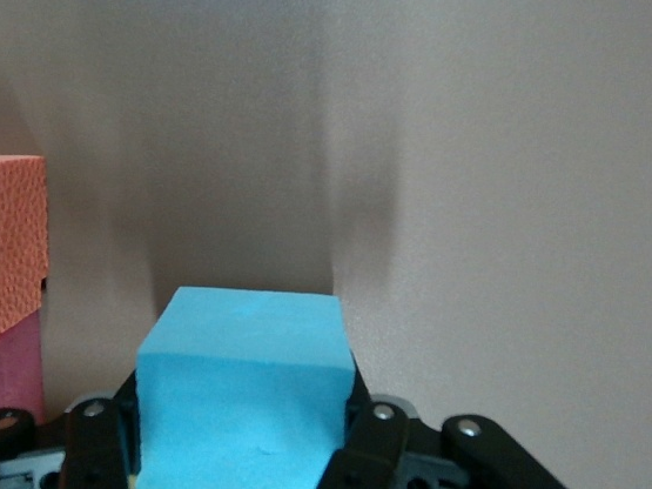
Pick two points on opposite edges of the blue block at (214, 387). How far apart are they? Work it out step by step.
Physical span ≈ 5.7 cm
Endpoints: (138, 387), (350, 387)
Span in pixels = 350 - 138 = 212 px
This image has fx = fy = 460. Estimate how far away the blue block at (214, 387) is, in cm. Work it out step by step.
Depth = focal length × physical span / span in pixels = 460 × 5.7 / 212 = 12.4 cm
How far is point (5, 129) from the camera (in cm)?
17.3
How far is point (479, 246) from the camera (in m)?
0.177
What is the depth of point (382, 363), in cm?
18.6
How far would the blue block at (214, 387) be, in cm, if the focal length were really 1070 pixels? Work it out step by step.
Depth = focal length × physical span / span in pixels = 1070 × 5.7 / 212 = 28.8 cm
